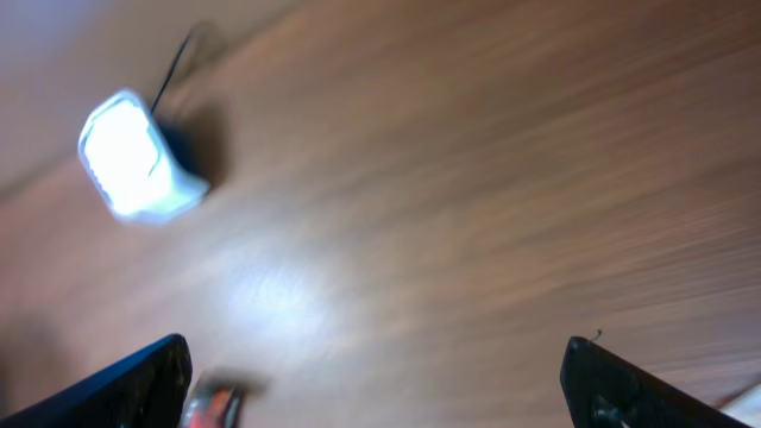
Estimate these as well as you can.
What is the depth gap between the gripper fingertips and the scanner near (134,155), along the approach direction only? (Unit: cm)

Approx. 34.1cm

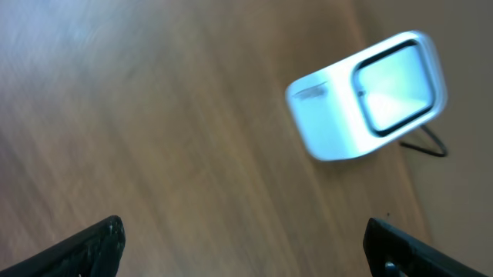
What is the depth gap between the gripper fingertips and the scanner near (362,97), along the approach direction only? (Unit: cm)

Approx. 14.7cm

